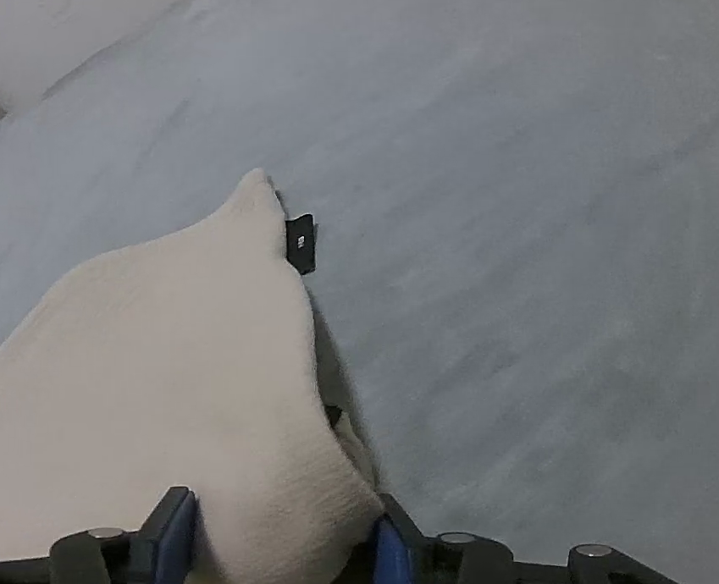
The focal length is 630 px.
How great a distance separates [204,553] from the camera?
13.8 cm

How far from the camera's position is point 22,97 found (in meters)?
2.100

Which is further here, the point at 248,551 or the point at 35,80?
the point at 35,80

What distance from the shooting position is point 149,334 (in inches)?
9.27

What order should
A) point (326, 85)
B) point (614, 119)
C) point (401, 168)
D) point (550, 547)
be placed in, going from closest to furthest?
point (550, 547) < point (614, 119) < point (401, 168) < point (326, 85)

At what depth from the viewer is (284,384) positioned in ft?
0.549

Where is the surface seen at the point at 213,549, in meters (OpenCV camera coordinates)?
(-0.034, 0.062, 0.139)

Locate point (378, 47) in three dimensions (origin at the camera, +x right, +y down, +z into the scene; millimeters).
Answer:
(16, -169, 410)

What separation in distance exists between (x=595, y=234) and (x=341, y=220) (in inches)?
4.38

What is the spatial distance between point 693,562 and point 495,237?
0.129 metres

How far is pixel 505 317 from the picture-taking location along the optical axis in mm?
185

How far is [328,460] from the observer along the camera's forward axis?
144 mm

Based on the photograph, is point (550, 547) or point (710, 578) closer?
point (710, 578)

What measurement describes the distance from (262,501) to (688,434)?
0.104 m

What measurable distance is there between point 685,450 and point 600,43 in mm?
231

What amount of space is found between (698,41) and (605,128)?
8.7 cm

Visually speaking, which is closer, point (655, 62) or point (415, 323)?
point (415, 323)

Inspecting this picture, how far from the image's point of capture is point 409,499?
0.153 meters

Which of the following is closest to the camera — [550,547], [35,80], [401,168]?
[550,547]

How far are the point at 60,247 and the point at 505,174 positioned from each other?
0.325m

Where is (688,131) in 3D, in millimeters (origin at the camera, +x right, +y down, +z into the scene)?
(125, -62, 208)

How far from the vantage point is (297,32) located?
0.530 meters

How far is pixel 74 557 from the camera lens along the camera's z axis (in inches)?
3.27
